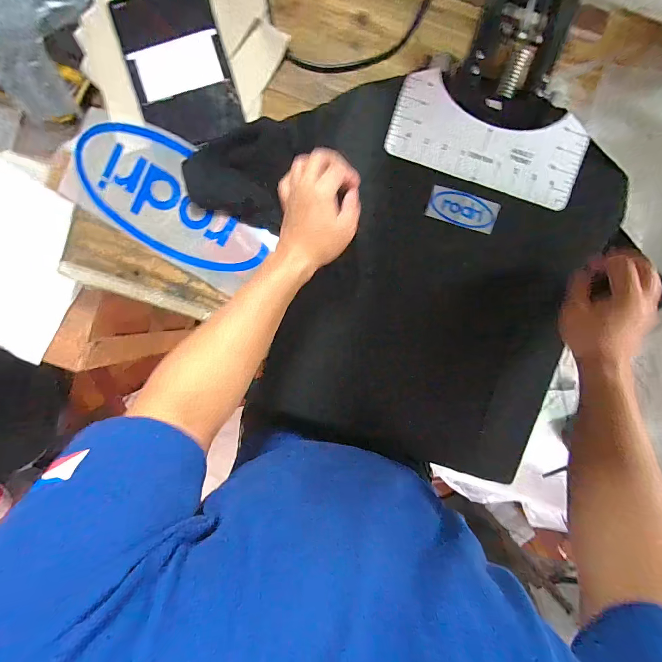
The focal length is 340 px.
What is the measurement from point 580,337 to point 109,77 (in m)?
0.793

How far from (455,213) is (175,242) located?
511 millimetres

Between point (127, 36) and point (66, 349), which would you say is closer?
point (127, 36)

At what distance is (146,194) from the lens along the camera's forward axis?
57.3cm

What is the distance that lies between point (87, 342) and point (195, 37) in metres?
0.582

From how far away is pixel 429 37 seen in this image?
1.810 feet

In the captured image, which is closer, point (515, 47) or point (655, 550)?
point (655, 550)

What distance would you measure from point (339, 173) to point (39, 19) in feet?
1.846

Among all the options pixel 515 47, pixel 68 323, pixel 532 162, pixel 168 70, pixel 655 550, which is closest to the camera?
pixel 655 550

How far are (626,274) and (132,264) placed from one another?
70.6 cm

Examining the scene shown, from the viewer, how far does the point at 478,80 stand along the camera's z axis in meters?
0.508

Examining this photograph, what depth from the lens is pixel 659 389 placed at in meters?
0.585

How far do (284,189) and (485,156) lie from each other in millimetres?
275

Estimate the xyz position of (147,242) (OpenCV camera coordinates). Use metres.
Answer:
(-0.317, -0.153, 0.584)

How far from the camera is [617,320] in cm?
36.5

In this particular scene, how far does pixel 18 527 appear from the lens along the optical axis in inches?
7.36

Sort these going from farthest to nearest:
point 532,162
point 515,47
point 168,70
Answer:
1. point 168,70
2. point 515,47
3. point 532,162

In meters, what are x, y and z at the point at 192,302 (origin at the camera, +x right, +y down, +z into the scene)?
(-0.242, -0.049, 0.588)

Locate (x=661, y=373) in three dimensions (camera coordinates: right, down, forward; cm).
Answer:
(56.9, 7.3, 58.1)

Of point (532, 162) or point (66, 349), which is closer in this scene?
point (532, 162)

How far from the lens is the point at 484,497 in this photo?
0.950m

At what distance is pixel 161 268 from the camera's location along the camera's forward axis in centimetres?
58.4

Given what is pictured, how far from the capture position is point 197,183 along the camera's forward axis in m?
0.559
